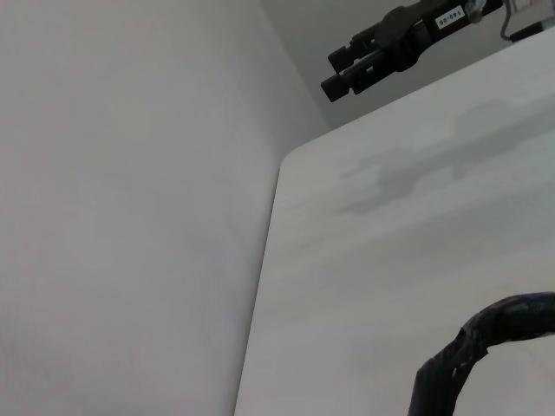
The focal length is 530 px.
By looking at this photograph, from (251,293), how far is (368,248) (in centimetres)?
14.2

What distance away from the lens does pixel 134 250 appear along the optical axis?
0.43 m

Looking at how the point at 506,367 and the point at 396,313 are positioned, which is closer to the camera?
the point at 506,367

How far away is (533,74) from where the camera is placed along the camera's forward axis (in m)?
0.58

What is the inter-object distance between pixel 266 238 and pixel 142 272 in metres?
0.25

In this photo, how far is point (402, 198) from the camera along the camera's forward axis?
1.790 ft

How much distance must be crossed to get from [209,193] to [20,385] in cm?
29.7

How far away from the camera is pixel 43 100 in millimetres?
389

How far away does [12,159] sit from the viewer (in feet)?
1.14

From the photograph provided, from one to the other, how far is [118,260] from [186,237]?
0.328ft

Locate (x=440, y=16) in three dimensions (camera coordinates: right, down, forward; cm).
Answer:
(14.5, -16.7, 45.7)

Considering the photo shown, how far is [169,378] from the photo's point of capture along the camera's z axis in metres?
0.42

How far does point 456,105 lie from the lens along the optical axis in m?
0.62

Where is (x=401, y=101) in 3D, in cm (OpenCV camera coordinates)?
(17.3, -14.5, 70.6)

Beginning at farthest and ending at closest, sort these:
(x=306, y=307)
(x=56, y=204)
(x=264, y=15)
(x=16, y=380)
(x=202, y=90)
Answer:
(x=264, y=15)
(x=202, y=90)
(x=306, y=307)
(x=56, y=204)
(x=16, y=380)

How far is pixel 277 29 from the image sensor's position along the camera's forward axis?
89.1 centimetres

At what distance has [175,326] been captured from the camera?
0.45 meters

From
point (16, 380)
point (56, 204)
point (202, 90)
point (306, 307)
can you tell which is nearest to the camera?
point (16, 380)

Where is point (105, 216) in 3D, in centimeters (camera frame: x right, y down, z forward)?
(-12.9, 0.5, 41.0)

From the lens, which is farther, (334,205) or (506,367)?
(334,205)

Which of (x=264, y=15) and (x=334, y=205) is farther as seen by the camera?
(x=264, y=15)

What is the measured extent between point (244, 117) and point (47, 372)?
0.47 metres

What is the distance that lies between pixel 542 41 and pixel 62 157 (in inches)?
21.66
